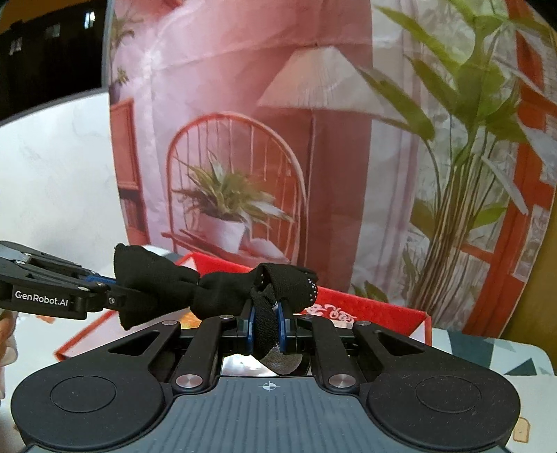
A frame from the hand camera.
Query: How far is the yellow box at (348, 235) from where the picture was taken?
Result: No yellow box visible
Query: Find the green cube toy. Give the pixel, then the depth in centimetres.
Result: Not in the image
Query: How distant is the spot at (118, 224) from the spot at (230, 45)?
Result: Around 94.3 cm
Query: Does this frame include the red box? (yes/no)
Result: Yes
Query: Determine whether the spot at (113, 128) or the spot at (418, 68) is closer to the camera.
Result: The spot at (418, 68)
